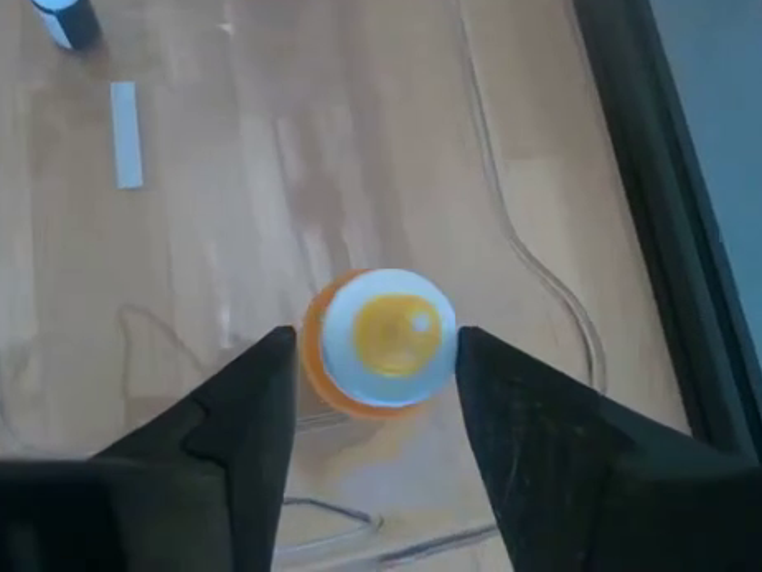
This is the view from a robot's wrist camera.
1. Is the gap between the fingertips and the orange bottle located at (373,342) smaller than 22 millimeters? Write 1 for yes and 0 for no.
1
